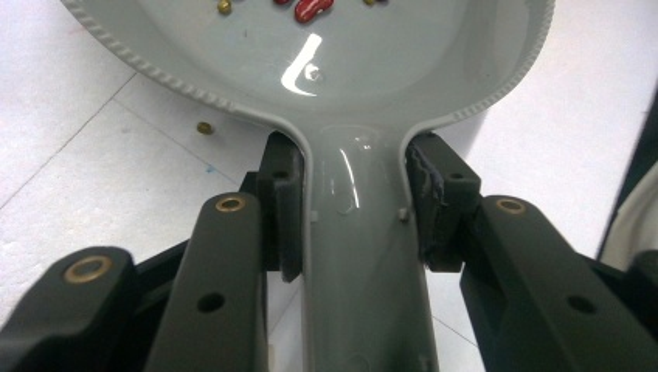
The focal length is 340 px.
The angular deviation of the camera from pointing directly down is 17°.
